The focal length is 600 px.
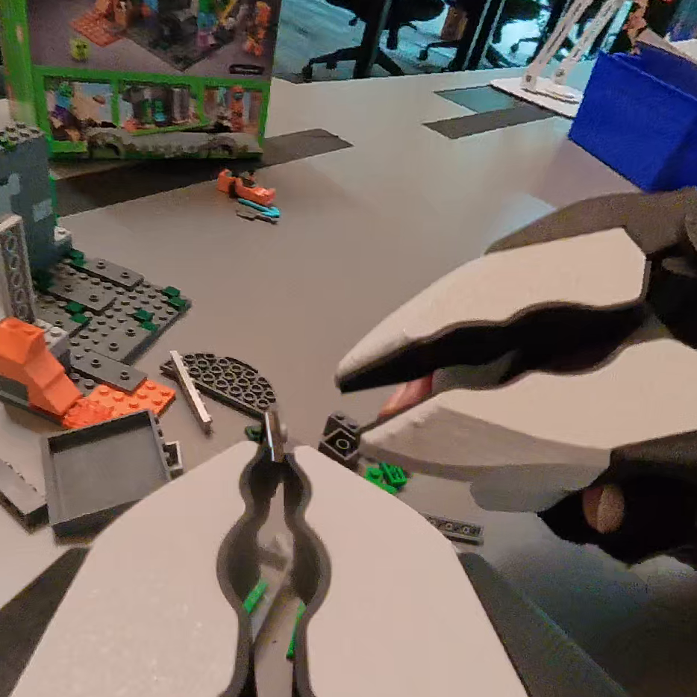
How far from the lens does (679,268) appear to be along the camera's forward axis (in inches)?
7.25

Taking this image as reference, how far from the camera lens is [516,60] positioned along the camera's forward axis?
545.8 centimetres

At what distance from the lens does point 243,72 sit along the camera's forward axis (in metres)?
0.54

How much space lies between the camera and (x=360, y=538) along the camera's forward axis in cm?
9.3

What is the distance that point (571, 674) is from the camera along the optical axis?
0.07 meters

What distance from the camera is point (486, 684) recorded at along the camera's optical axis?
0.222ft

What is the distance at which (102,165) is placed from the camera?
1.630ft

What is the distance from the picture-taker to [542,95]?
1.19 metres

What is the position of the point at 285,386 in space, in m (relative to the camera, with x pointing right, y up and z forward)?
(-0.036, -0.026, 0.327)

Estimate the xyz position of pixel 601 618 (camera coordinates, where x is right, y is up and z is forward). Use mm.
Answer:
(109, -119, 252)

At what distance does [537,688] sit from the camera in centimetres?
6.8
